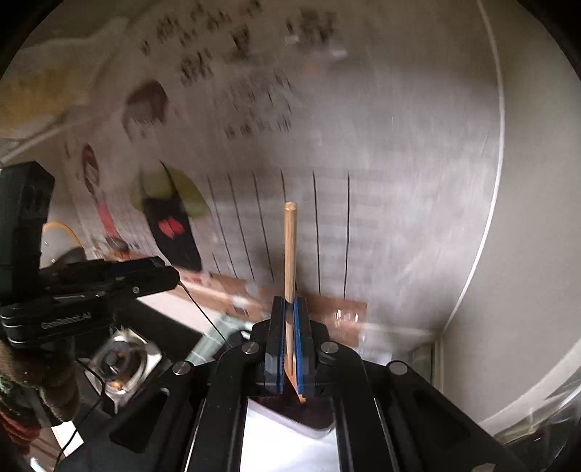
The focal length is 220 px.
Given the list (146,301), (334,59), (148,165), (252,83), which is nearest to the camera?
(334,59)

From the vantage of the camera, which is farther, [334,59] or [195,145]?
[195,145]

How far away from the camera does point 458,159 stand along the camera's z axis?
0.574ft

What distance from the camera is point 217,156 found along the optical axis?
28.6 centimetres

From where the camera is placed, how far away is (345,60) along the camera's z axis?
164 mm

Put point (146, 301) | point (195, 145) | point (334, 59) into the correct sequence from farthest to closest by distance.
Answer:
point (146, 301)
point (195, 145)
point (334, 59)

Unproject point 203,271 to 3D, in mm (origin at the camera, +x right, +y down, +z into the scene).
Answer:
(-186, 53, 453)

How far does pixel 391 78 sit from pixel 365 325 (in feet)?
1.186

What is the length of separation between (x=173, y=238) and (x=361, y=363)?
1.519 feet

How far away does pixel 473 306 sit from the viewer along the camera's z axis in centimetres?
21.0

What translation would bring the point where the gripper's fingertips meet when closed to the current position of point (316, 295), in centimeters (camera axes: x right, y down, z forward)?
(4.4, 4.4, 23.3)

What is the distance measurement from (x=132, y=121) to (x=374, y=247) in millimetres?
482

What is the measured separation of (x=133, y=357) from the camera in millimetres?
355

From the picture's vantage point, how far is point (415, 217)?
23.2cm

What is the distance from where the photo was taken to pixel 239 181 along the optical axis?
0.296 m

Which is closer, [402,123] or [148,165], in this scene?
[402,123]

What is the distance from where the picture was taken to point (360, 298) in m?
0.330

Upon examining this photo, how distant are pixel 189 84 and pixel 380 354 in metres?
0.544

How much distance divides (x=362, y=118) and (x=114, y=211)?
66.8cm

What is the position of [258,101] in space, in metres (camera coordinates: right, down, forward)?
(-0.037, -0.172, 0.223)

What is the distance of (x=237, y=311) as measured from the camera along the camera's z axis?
45.9cm

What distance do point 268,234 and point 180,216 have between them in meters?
0.188

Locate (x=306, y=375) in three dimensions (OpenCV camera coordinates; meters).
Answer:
(0.006, 0.046, 0.071)

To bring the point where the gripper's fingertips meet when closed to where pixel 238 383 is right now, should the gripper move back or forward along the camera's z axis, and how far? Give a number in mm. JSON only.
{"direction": "back", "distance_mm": 68}

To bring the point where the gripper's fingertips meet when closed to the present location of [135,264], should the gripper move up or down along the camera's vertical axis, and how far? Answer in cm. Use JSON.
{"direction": "up", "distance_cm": 2.1}

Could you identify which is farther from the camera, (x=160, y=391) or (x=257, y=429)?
(x=257, y=429)

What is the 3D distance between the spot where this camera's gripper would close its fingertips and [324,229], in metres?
0.176
